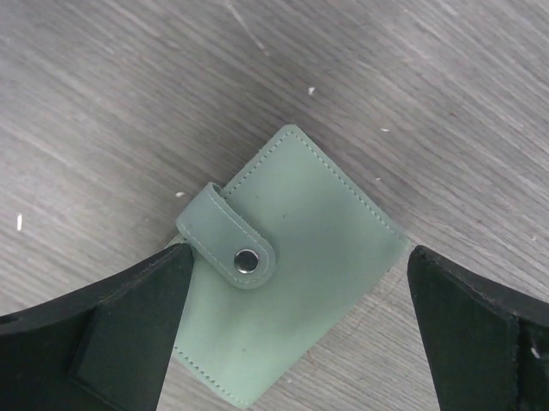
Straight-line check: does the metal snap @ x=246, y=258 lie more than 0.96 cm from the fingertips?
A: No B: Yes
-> B: Yes
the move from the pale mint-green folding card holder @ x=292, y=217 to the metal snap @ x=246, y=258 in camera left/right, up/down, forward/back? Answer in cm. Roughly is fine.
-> Left: 2 cm, down: 2 cm, back: 0 cm.
